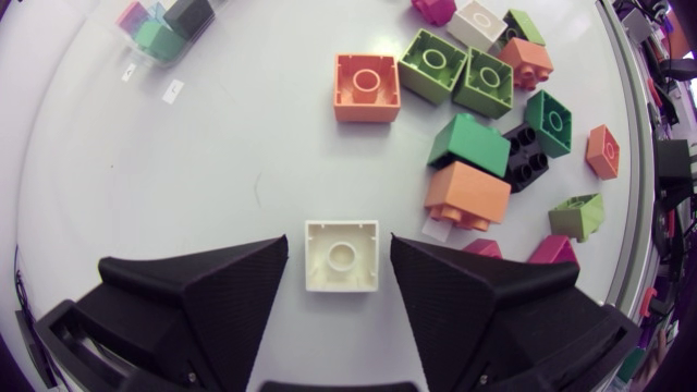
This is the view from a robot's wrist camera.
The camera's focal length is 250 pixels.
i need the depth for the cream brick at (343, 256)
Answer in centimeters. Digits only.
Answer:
10.1
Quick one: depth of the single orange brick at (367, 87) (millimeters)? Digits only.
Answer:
124
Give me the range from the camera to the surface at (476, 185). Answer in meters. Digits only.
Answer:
0.094
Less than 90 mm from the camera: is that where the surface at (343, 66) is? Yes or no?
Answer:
No
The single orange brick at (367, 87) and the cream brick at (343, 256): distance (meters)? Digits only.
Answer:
0.085
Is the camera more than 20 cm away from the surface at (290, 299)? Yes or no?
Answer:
No
